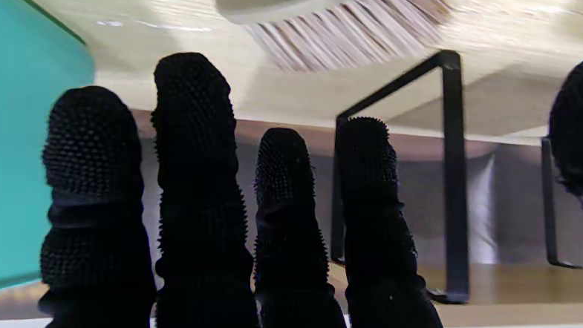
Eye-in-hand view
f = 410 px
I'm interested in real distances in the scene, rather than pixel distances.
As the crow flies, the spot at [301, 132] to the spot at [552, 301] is 11.2 inches.
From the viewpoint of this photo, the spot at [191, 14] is 8.4 inches away.
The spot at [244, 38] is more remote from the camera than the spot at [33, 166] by 1.3 inches.
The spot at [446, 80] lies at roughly 9.9 inches from the camera.
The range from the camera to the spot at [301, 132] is 19.0 inches.
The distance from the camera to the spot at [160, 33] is 9.3 inches.
